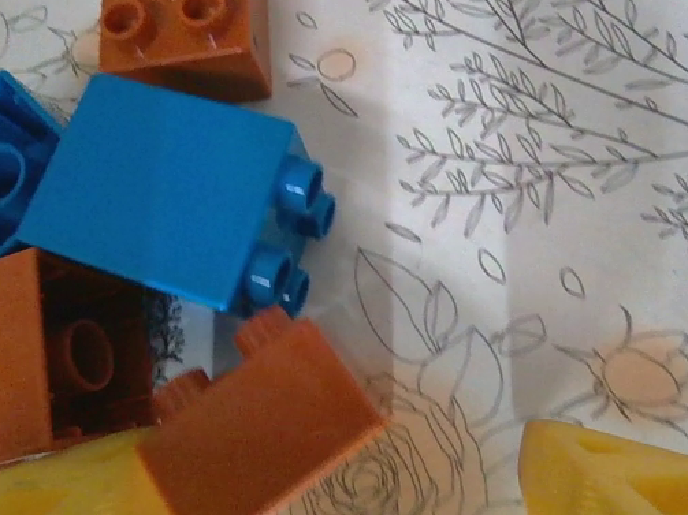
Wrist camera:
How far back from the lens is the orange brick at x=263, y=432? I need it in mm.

Approx. 74 millimeters.

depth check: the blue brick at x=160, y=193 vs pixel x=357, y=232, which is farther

Pixel x=357, y=232.

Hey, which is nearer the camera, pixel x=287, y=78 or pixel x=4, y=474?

Pixel x=4, y=474.

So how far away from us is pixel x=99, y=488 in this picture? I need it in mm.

Approx. 69 millimeters.

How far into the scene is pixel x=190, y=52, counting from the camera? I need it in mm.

Approx. 104 millimeters.

